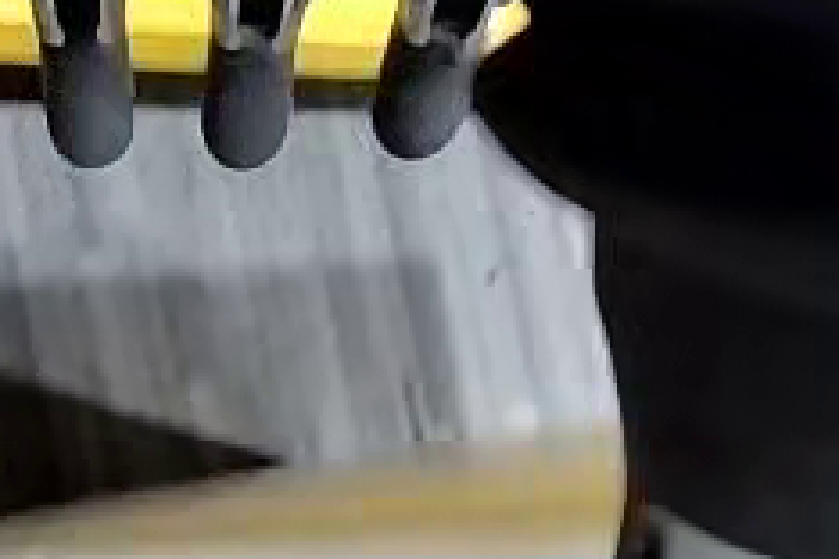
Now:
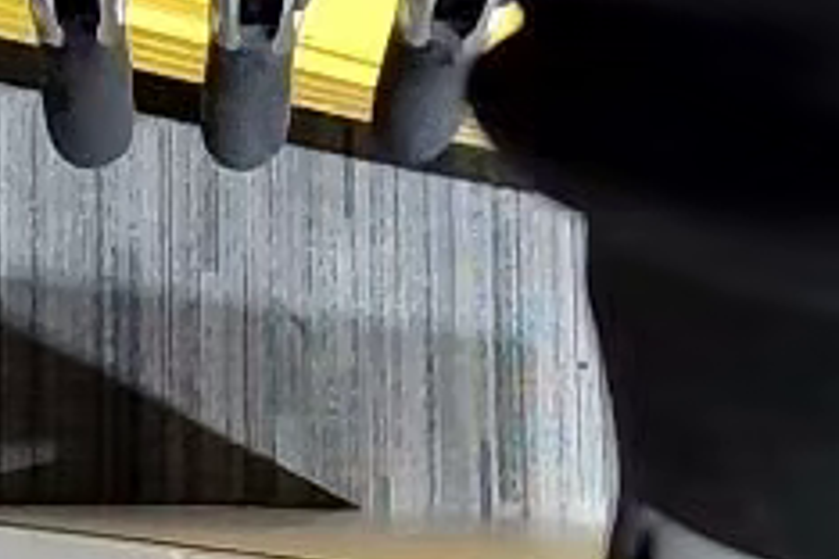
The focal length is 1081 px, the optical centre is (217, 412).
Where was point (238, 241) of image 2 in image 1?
[117, 215]
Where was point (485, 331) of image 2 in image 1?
[387, 259]
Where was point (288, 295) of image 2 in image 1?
[179, 259]
